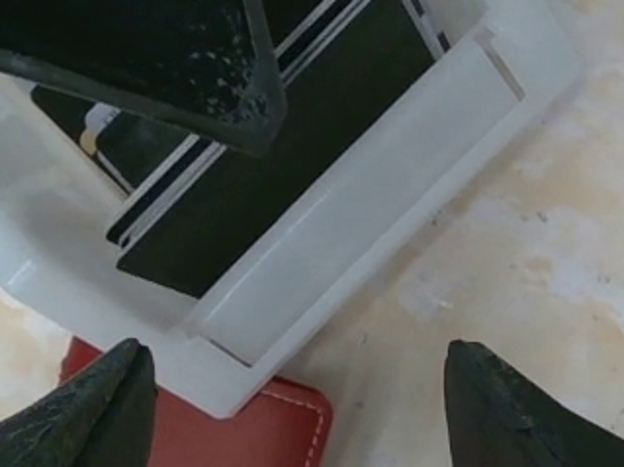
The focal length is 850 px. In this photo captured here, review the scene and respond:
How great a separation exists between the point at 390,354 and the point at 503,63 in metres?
0.081

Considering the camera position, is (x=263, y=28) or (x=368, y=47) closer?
(x=263, y=28)

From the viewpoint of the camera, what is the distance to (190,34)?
145 mm

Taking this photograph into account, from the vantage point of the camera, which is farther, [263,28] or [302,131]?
[302,131]

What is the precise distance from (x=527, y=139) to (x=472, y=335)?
5.4cm

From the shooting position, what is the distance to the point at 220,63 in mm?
150

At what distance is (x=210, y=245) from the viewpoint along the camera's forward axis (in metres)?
0.199

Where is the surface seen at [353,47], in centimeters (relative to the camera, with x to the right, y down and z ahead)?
(0.9, -4.2, 19.1)

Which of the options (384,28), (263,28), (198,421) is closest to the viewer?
(263,28)

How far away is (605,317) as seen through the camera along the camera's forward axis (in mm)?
215

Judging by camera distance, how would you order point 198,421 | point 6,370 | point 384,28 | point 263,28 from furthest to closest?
point 6,370
point 198,421
point 384,28
point 263,28

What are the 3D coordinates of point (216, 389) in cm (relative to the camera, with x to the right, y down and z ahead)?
(-2.2, 3.7, 20.0)

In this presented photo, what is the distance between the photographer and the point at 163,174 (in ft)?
0.633

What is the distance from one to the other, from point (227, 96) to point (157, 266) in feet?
0.191

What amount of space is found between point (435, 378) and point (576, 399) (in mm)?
36

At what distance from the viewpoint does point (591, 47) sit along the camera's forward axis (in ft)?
0.734

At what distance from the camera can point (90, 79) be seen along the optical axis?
0.443ft

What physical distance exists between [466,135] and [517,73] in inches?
0.77

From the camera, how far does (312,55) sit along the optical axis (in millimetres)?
190

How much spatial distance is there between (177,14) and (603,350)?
0.453 feet

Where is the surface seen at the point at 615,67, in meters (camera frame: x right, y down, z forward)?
(0.080, -0.044, 0.222)

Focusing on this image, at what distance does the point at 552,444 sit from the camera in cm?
9.5
